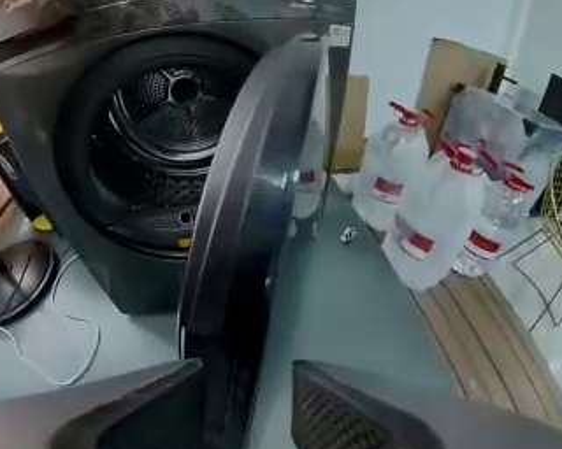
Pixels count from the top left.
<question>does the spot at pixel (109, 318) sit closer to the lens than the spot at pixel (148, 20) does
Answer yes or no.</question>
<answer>no</answer>
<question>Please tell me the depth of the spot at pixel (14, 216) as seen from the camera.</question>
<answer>It's roughly 963 mm from the lens.</answer>
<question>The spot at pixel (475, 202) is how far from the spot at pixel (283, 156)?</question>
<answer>It comes to 839 mm.</answer>
